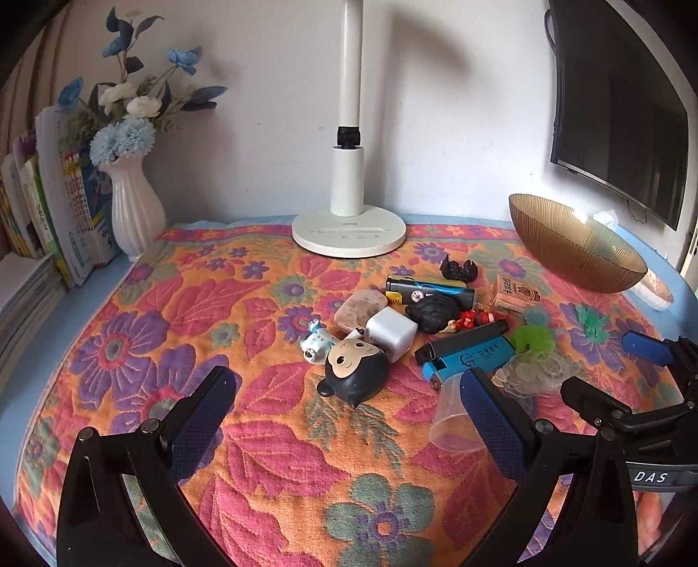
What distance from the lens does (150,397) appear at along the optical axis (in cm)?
14.4

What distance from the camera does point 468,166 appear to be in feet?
1.39

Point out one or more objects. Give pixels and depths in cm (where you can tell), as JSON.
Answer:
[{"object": "clear plastic cup", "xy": [454, 419]}, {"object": "black monkey-face toy", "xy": [356, 364], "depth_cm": 14.7}, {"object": "white vase", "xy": [131, 210], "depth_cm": 28.1}, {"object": "white charger cube", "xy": [391, 334], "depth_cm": 18.0}, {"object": "floral cloth", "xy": [244, 462], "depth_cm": 12.3}]

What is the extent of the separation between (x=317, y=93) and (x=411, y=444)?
18.12 inches

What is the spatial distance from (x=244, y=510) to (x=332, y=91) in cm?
49.7

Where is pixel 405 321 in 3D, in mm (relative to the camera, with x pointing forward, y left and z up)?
(188, -43, -21)

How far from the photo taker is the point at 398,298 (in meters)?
0.24

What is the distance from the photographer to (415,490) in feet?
0.37

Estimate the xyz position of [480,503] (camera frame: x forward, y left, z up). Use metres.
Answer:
(0.100, -0.075, -0.118)

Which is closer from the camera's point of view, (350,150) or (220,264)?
(220,264)

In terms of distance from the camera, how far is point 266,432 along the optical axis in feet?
0.46

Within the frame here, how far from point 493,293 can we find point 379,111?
1.089ft

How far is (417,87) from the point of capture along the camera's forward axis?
0.34 metres

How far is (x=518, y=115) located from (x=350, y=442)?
0.58m

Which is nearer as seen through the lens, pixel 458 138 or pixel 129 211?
pixel 129 211

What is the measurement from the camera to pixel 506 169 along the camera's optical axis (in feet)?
1.39

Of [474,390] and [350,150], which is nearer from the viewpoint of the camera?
[474,390]

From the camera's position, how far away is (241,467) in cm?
12.0
